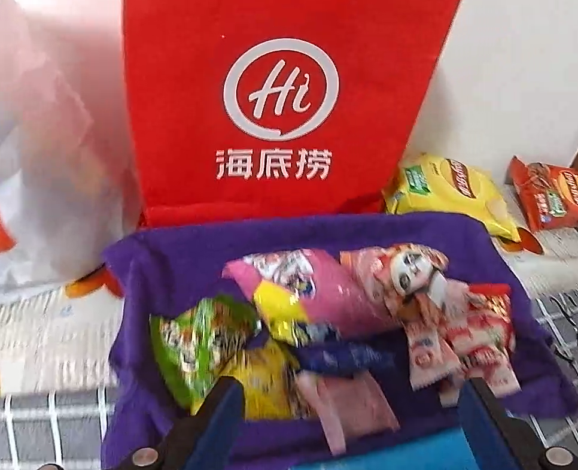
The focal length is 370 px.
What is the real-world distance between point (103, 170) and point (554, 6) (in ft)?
1.794

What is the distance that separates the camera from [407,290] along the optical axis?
10.35 inches

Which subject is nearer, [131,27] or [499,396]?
[131,27]

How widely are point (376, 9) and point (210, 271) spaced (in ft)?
0.798

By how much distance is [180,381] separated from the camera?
234 mm

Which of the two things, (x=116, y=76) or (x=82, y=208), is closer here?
(x=82, y=208)

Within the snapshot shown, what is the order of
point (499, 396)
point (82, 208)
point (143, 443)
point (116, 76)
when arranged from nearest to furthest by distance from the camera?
point (143, 443) < point (499, 396) < point (82, 208) < point (116, 76)

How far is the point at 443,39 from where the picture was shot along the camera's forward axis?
23.1 centimetres

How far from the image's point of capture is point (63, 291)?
29.7 centimetres

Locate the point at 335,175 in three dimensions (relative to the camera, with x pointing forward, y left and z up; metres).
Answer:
(0.317, -0.040, 0.052)

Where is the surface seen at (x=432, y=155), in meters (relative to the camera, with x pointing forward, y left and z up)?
(0.431, -0.175, 0.104)

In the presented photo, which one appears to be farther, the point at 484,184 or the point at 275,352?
the point at 484,184

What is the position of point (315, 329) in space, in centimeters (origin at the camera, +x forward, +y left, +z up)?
(24.5, -1.8, -6.4)

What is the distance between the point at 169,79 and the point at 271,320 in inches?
7.19

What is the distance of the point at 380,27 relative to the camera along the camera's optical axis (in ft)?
0.742

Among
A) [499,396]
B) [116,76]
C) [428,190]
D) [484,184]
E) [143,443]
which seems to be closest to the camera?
[143,443]

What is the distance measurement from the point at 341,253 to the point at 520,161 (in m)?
0.367

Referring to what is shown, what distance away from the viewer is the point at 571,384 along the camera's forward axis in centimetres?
24.4

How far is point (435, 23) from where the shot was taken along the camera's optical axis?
0.222 m

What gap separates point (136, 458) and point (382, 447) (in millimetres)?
164

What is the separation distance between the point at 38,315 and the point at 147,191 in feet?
0.498

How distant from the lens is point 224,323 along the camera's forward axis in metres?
0.233

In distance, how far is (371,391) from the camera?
9.26 inches
